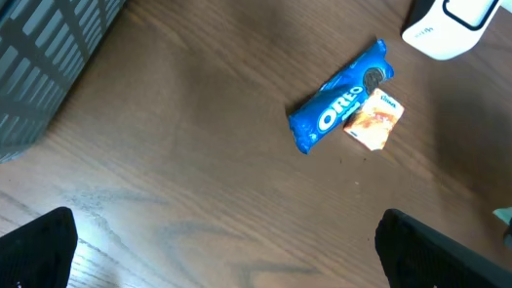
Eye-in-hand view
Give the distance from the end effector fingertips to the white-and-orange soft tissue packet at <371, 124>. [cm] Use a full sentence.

The gap from the gripper tips to the white-and-orange soft tissue packet at <371, 124> is around 38.2 cm.

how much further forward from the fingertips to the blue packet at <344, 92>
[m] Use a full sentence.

Projected onto the approach axis, the distance from the fingertips to the blue packet at <344, 92> comes to 0.314 m.

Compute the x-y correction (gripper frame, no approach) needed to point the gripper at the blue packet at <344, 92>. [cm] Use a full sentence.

The sideways and vertical offset from the gripper's axis to the blue packet at <344, 92> is 15.7 cm to the right and 8.4 cm down.

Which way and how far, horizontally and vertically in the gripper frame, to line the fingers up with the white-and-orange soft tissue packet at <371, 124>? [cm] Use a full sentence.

Aligning the claw with the white-and-orange soft tissue packet at <371, 124> in the gripper frame takes 19.6 cm to the right and 12.6 cm down.

